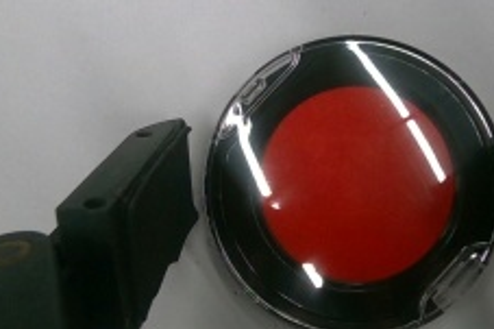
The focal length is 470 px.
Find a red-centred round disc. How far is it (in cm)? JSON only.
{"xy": [353, 184], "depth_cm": 9.7}
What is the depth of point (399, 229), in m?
0.097
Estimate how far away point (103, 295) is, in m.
0.064
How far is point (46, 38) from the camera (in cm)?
10.7
